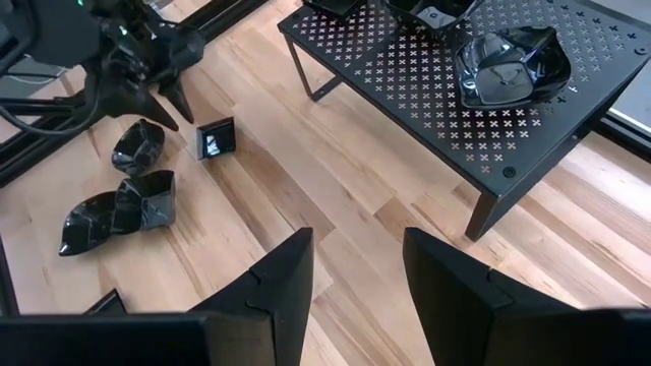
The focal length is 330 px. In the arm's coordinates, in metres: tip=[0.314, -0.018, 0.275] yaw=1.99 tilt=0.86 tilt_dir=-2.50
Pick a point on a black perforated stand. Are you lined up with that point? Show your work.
Black perforated stand: at (488, 112)
Going straight down, the gripper lands at: (409, 316)
Gap right in the picture ≈ 0.094 m
Gap up in the picture ≈ 0.156 m
Picture right, in the arm's axes = (cos(yaw), sin(yaw)) = (cos(1.99), sin(1.99)) = (-0.407, 0.913)
Picture up, in the arm's axes = (-sin(yaw), cos(yaw)) = (-0.913, -0.407)
Move = gap right × picture right + gap up × picture up = 0.094 × (-0.407, 0.913) + 0.156 × (-0.913, -0.407) = (-0.181, 0.022) m
New position = tip + move = (0.314, -0.018) + (-0.181, 0.022) = (0.133, 0.004) m
Length of the move = √((-0.181)² + 0.022²) = 0.182 m
Lined up (within 0.02 m)? 0.182 ≥ 0.02, so no
